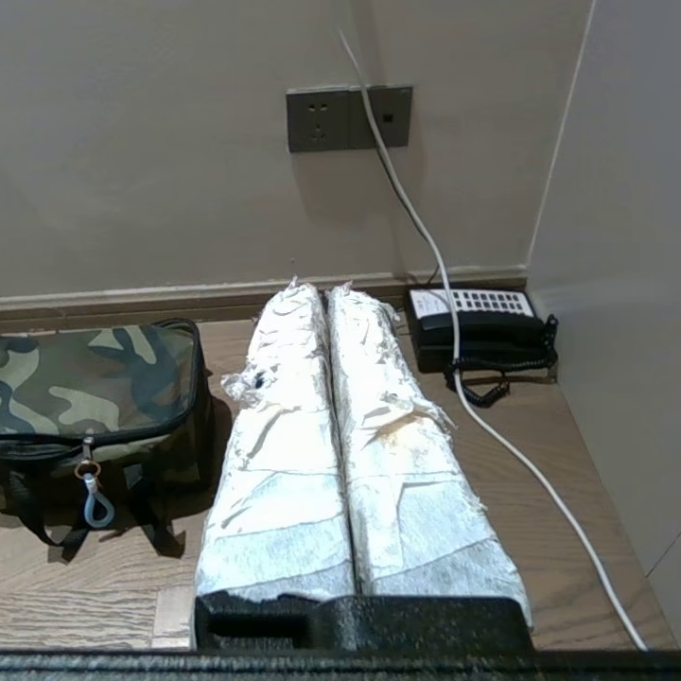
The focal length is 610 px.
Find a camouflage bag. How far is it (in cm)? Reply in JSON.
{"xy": [81, 419], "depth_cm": 75.4}
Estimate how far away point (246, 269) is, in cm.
105.9
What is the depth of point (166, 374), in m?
0.801
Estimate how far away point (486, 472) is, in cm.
85.8
